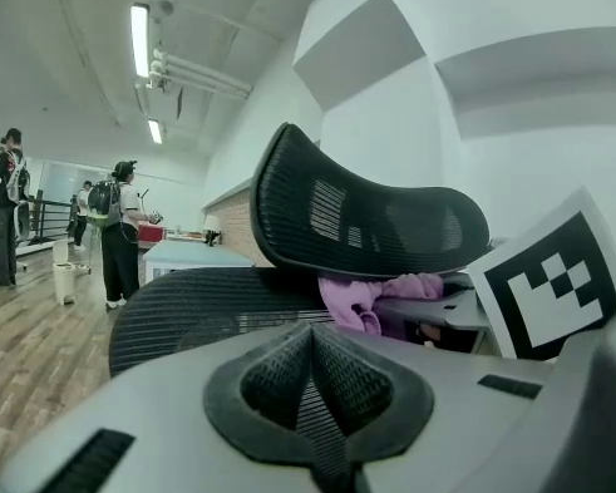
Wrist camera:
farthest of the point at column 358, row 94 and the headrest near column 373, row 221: the point at column 358, row 94
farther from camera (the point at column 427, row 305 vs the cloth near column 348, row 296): the cloth near column 348, row 296
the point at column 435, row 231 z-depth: 25 centimetres
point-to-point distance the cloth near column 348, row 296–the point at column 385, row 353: 10 centimetres
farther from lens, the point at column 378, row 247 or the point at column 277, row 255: the point at column 378, row 247
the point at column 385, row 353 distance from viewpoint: 7 centimetres
